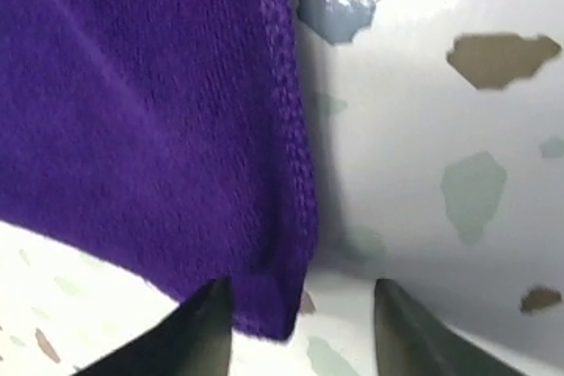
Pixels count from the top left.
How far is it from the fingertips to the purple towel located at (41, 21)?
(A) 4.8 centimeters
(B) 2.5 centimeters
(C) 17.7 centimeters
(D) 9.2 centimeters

D

